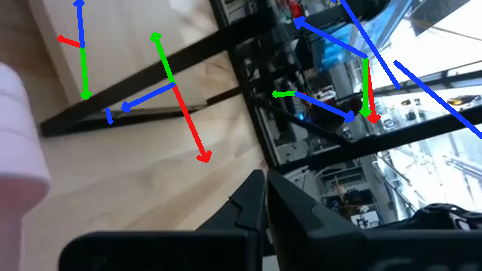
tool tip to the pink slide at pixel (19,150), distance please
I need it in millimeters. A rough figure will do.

Around 119 mm

